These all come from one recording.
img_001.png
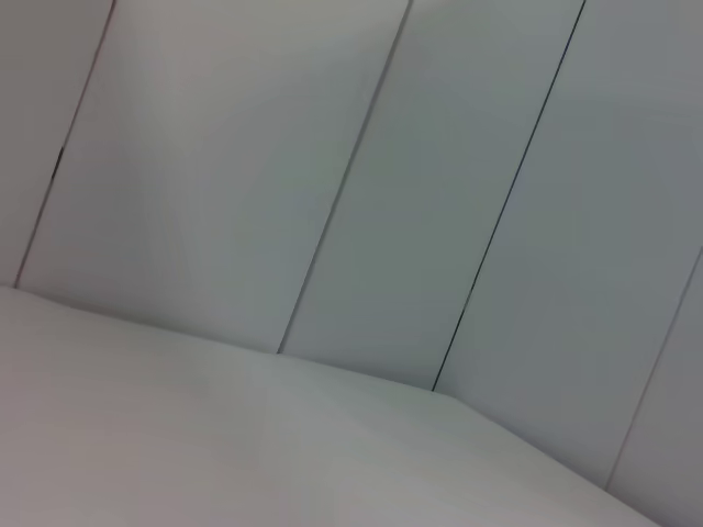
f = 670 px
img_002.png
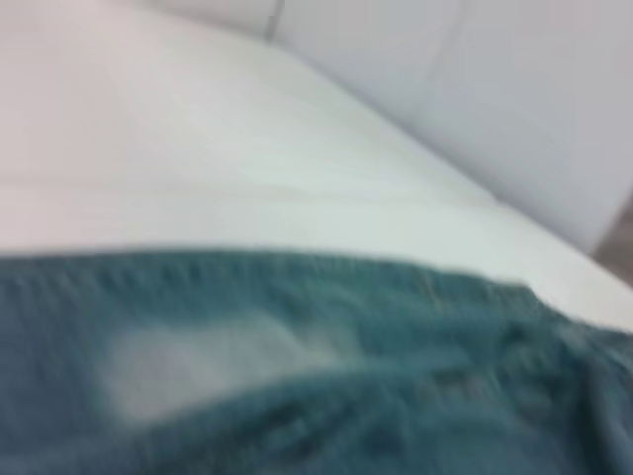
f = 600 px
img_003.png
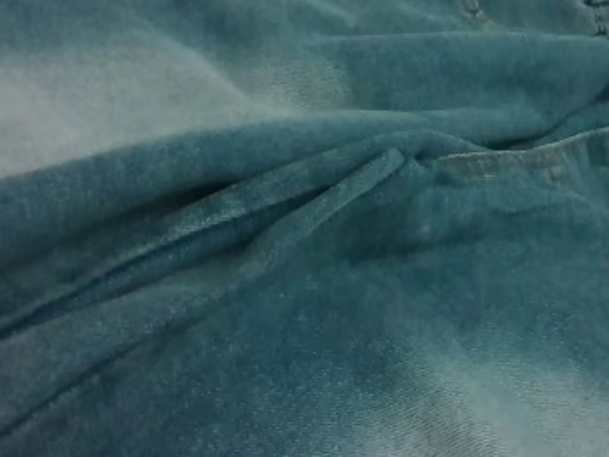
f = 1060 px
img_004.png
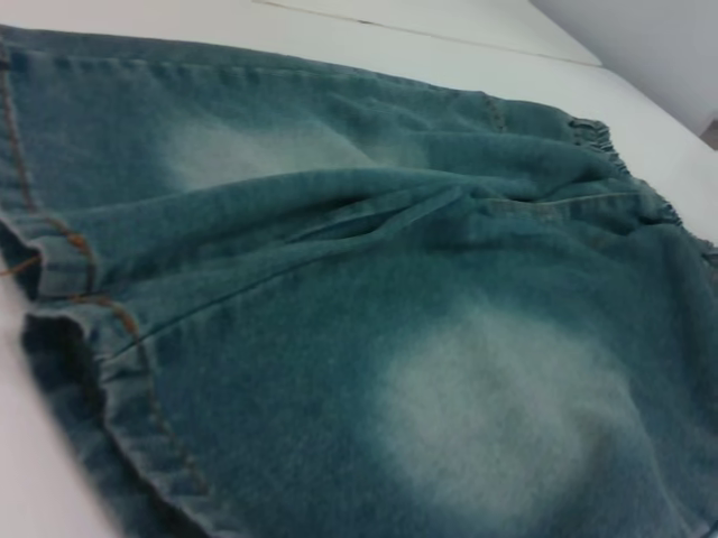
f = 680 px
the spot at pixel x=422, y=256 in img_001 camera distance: 1140 millimeters
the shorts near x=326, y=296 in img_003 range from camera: 295 millimeters
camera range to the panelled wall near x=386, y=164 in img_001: 1062 millimeters
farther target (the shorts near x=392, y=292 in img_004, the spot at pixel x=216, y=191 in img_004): The shorts near x=392, y=292 in img_004
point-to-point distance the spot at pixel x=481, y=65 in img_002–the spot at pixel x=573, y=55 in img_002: 146 millimeters
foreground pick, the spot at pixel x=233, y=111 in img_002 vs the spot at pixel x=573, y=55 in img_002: The spot at pixel x=233, y=111 in img_002
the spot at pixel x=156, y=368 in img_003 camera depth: 248 millimeters
